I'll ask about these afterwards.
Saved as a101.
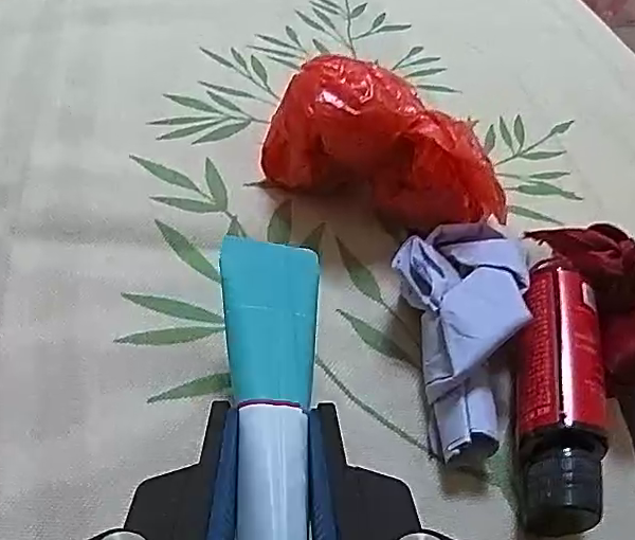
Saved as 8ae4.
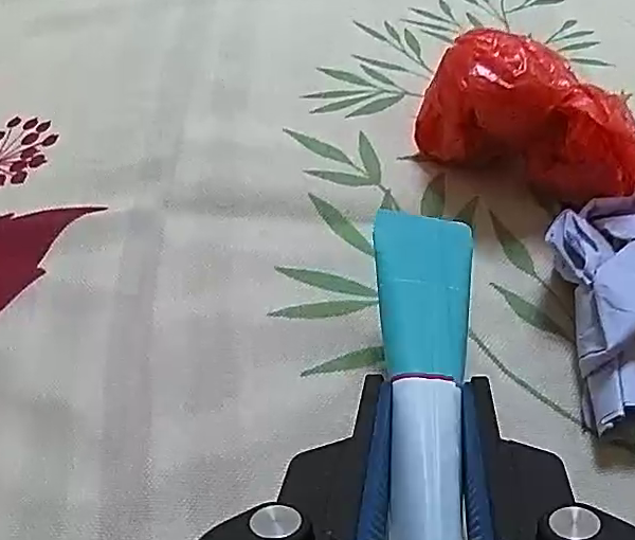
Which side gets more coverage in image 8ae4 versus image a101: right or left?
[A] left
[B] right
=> [A] left
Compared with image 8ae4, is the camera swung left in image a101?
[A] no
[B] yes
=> [A] no
